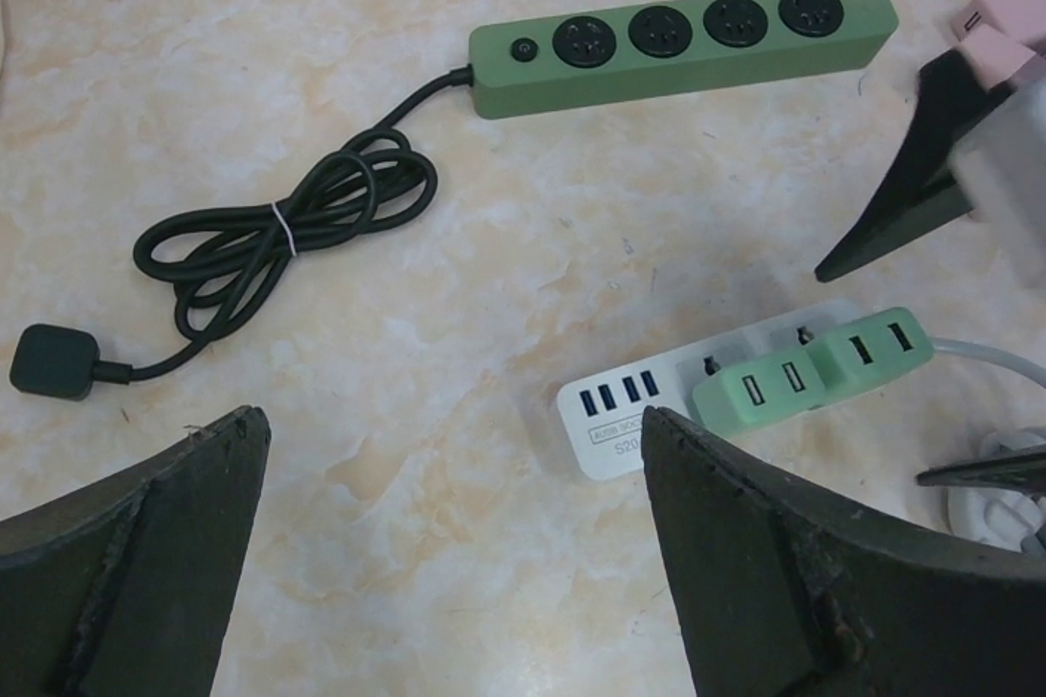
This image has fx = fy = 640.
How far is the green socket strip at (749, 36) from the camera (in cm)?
37.3
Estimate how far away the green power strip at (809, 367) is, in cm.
25.4
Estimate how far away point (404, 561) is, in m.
0.314
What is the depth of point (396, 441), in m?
0.332
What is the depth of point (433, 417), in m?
0.335
